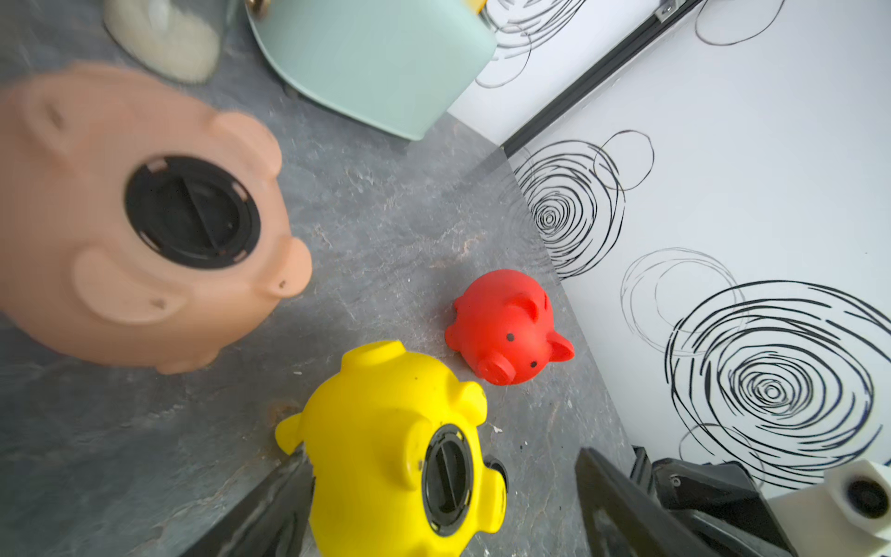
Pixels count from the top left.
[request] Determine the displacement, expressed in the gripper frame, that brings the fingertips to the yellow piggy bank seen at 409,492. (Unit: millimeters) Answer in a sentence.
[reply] The end effector reaches the yellow piggy bank seen at 409,492 with its fingertips after moving 14 millimetres left, 49 millimetres down and 20 millimetres forward.
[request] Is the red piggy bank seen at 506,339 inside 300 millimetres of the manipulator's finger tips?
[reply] Yes.
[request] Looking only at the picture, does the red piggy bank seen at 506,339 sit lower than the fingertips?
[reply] No.
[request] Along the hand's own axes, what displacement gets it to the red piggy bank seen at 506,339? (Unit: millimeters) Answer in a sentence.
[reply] In the end effector's own frame, reaching the red piggy bank seen at 506,339 takes a move of 58 millimetres right, 86 millimetres down and 171 millimetres forward.
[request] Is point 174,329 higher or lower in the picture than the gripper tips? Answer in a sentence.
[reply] In the picture, point 174,329 appears higher than the gripper tips.
